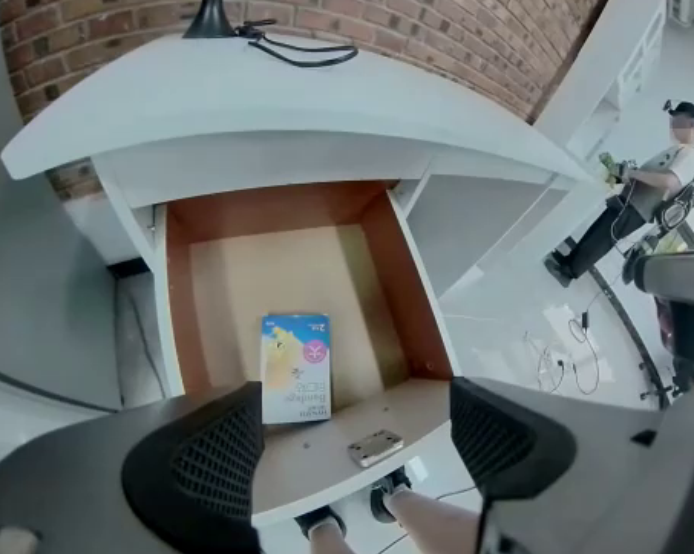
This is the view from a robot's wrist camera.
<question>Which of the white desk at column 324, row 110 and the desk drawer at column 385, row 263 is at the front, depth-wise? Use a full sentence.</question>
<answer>Between the white desk at column 324, row 110 and the desk drawer at column 385, row 263, the one closer to the camera is the white desk.</answer>
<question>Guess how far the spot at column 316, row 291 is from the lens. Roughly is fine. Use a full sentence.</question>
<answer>From the lens, the spot at column 316, row 291 is about 13 inches away.</answer>
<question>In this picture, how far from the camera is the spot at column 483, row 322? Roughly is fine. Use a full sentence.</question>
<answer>The spot at column 483, row 322 sits 39 inches from the camera.</answer>
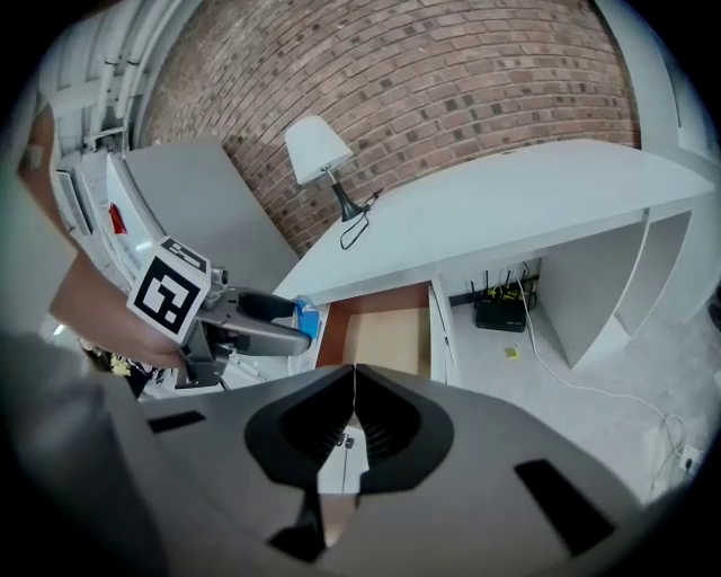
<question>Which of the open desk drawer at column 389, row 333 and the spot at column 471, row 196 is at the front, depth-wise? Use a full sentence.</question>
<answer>Between the open desk drawer at column 389, row 333 and the spot at column 471, row 196, the one closer to the camera is the spot at column 471, row 196.</answer>
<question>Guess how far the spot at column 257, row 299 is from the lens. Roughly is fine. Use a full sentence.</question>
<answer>From the lens, the spot at column 257, row 299 is about 9 inches away.</answer>
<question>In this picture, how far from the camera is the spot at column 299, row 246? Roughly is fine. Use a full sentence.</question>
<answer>The spot at column 299, row 246 sits 40 inches from the camera.</answer>
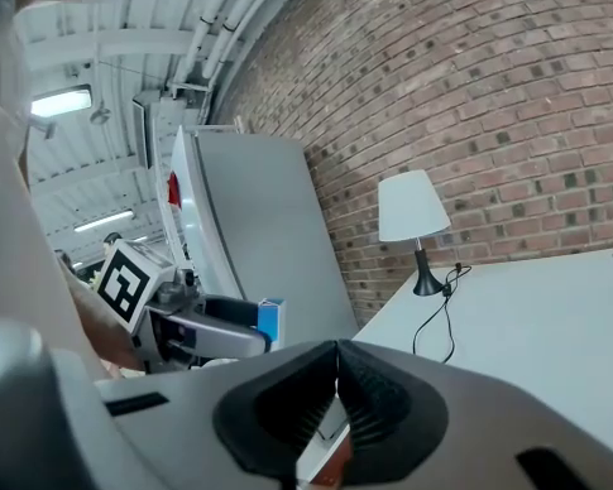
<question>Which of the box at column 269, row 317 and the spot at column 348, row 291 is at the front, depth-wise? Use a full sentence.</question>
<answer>Between the box at column 269, row 317 and the spot at column 348, row 291, the one closer to the camera is the box at column 269, row 317.</answer>
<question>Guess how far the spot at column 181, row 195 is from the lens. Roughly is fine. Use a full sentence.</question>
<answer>From the lens, the spot at column 181, row 195 is about 28 inches away.</answer>
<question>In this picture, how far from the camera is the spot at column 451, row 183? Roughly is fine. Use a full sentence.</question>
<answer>The spot at column 451, row 183 sits 21 inches from the camera.</answer>
